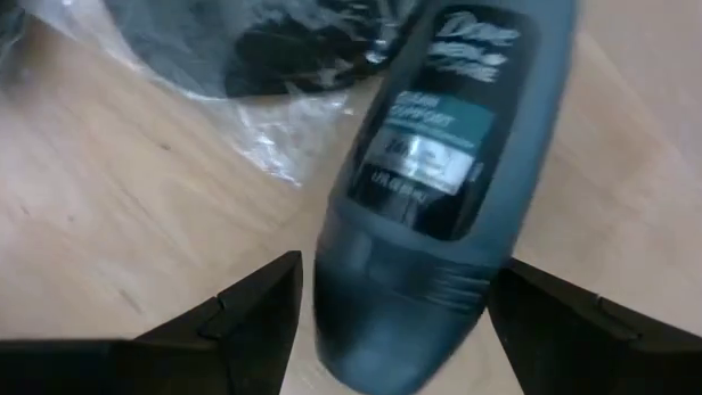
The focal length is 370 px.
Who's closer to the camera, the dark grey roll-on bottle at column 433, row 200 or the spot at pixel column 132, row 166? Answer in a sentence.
Checking the dark grey roll-on bottle at column 433, row 200 against the spot at pixel column 132, row 166, the one with less depth is the dark grey roll-on bottle at column 433, row 200.
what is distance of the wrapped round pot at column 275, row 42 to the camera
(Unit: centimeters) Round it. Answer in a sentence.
Relative to the camera, the wrapped round pot at column 275, row 42 sits at a depth of 11 cm.
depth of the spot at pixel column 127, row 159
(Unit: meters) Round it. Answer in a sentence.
The distance between the lens and the spot at pixel column 127, row 159 is 0.13 m.
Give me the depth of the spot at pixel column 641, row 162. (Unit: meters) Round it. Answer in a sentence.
The spot at pixel column 641, row 162 sits 0.11 m from the camera.
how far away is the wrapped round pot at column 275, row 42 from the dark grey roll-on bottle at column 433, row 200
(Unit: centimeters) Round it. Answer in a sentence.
The distance from the dark grey roll-on bottle at column 433, row 200 to the wrapped round pot at column 275, row 42 is 7 cm.
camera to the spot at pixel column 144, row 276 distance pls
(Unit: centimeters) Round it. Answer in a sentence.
The camera is separated from the spot at pixel column 144, row 276 by 14 cm.
